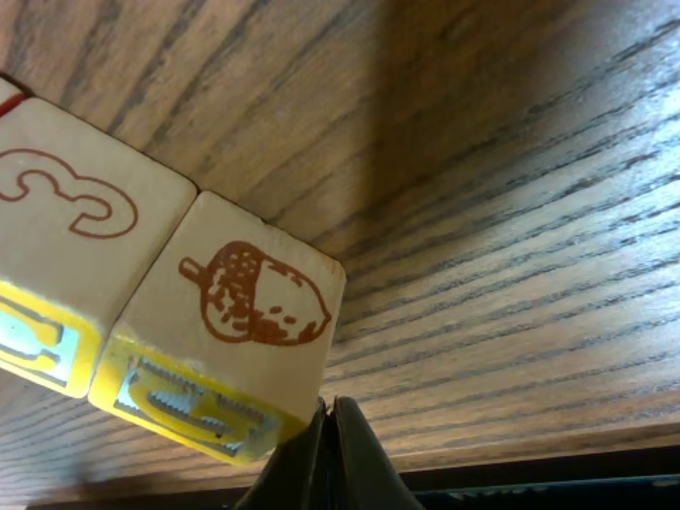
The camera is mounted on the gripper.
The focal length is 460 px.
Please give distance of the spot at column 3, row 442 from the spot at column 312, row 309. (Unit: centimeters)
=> 24.0 cm
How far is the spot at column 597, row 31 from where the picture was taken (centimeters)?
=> 5.0 cm
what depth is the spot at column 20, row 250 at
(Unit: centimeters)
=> 6.2 cm
